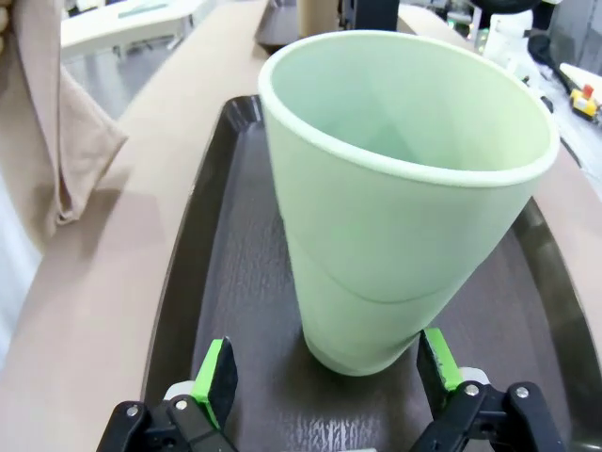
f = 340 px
Tell me if pixel (370, 327) is beyond 300 millimeters from the camera. Answer: No.
What distance separates pixel (134, 245) from the camera, in mm? Number only. Answer: 257
From where this photo was taken, how far away is pixel (46, 372), in mm? Number only. Answer: 182
Taking depth into account, what's the distance between pixel (136, 315) and pixel (370, 327), in mm? Number only. Answer: 173
need distance pixel (46, 372) to pixel (134, 245)
Measure in mm. Number only. Answer: 127
If you measured from the camera, would pixel (376, 379) or pixel (372, 244) be closer? Answer: pixel (372, 244)
Would you say pixel (136, 315) lies more than 300 millimeters from where the camera is? Answer: No.
Distance of pixel (376, 379) relative to pixel (153, 335), in mm? Number only. Answer: 133
